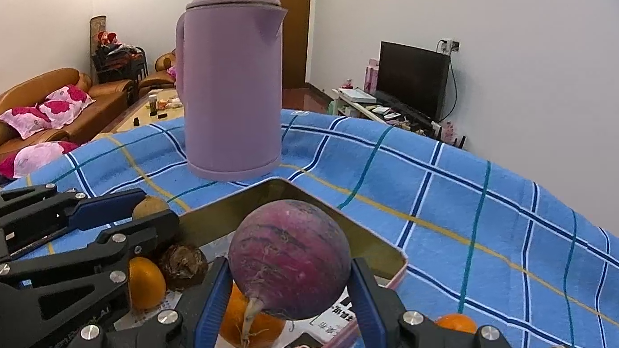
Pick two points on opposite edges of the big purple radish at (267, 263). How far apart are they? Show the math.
True size ~ 4.6 cm
Edges: (239, 225), (309, 319)
Size in the image = sqrt((309 - 239)**2 + (319 - 225)**2) = 117 px
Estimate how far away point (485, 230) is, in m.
0.258
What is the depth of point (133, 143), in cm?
36.5
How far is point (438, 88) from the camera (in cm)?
142.2
